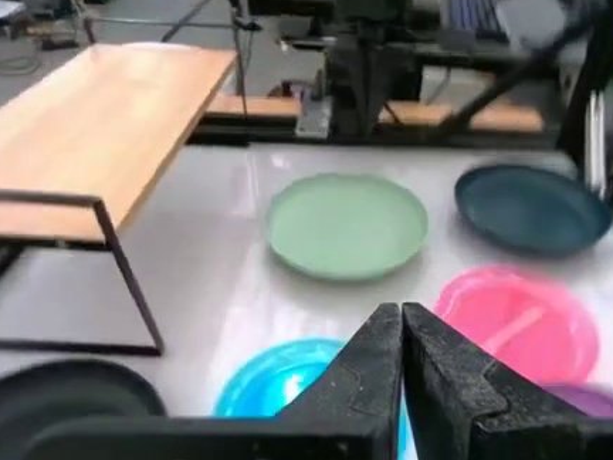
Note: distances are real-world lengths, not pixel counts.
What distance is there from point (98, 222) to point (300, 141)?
0.44m

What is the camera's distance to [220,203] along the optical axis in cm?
61.3

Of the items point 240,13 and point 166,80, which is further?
point 240,13

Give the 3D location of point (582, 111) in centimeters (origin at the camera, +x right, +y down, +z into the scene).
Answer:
(41.5, -18.0, 64.9)

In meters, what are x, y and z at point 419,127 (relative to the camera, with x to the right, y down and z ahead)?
(0.183, -0.166, 0.731)

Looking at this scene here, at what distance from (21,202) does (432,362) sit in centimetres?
37.4

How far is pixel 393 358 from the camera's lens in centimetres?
7.2

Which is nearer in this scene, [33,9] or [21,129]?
[21,129]

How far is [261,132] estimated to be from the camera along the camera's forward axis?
73.5 cm

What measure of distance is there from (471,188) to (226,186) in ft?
1.09

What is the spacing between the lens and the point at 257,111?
78.2 centimetres

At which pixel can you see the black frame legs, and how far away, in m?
[134, 291], 0.376 m

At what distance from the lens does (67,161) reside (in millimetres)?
416

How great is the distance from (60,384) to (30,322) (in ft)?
0.33

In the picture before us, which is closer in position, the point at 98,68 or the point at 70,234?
the point at 70,234

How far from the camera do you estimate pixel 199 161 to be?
695 mm

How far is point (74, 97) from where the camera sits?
1.697 feet

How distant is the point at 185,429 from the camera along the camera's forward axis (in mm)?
36
